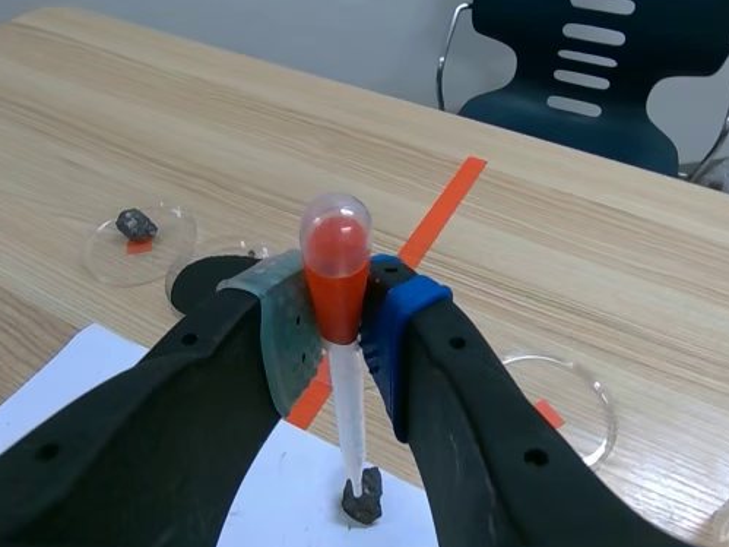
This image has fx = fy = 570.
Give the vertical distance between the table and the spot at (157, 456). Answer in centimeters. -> 26.8 centimetres
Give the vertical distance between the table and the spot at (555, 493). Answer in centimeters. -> 27.7 centimetres
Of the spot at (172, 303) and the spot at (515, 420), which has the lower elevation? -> the spot at (172, 303)
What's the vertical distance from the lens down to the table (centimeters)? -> 33.8 centimetres
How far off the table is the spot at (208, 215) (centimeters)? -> 0.0 centimetres
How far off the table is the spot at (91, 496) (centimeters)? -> 27.6 centimetres
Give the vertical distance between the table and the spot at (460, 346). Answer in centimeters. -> 26.4 centimetres
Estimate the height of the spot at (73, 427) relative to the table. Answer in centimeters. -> 27.6 centimetres
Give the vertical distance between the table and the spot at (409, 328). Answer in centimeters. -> 26.1 centimetres
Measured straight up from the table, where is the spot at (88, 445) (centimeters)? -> 27.7 centimetres
